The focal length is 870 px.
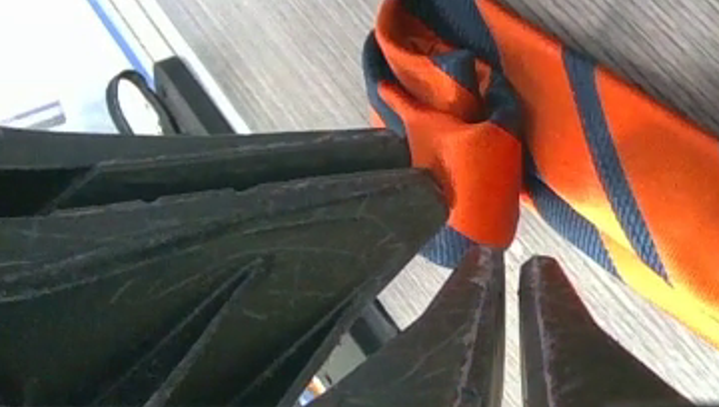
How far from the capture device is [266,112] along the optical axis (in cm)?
33.6

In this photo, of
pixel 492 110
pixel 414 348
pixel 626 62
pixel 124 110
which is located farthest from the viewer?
pixel 124 110

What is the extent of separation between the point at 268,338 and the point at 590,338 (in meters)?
0.081

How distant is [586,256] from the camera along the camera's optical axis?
0.195 m

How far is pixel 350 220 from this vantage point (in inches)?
6.35

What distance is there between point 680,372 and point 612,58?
0.241 feet

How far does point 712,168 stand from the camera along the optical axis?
13.9cm

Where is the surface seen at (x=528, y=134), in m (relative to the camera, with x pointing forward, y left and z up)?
(0.178, -0.036, 0.014)

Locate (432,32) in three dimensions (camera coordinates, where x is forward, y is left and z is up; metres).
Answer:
(0.195, -0.017, 0.039)

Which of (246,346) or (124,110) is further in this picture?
(124,110)

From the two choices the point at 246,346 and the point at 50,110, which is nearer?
the point at 246,346

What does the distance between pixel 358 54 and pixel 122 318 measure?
0.122 metres

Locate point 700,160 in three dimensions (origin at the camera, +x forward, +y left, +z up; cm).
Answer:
(14.0, -5.8, 0.7)

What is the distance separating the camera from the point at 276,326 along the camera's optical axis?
0.165 m

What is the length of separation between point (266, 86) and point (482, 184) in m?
0.168

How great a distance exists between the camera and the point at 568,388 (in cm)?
8.3

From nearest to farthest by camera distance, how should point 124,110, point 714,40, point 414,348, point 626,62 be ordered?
point 414,348
point 714,40
point 626,62
point 124,110

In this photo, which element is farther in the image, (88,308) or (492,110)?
(492,110)

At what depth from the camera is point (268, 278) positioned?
16.0 centimetres

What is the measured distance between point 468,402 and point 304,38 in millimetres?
203

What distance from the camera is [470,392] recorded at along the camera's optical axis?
90 millimetres

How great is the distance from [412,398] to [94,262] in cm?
7.6

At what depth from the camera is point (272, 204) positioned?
0.514ft
